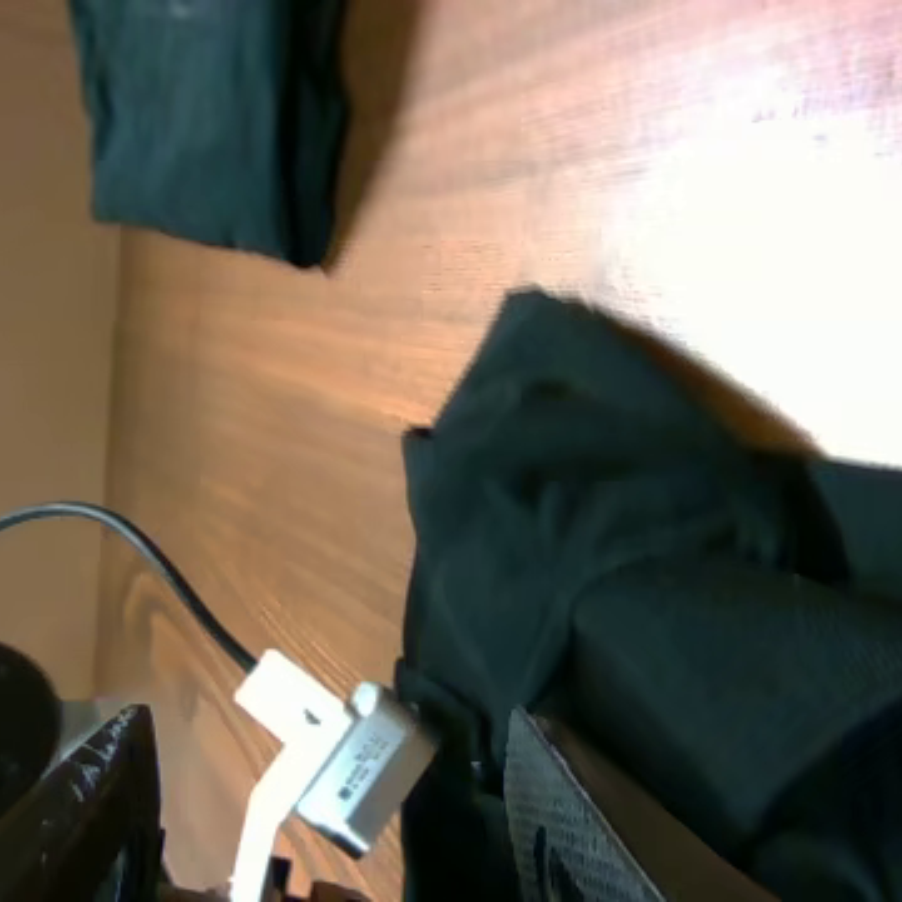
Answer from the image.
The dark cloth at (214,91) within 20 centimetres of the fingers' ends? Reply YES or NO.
NO

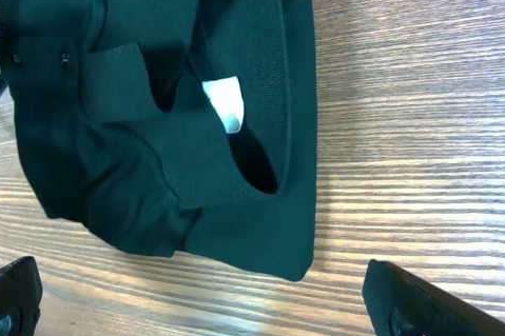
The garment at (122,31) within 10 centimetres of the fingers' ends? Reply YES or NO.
NO

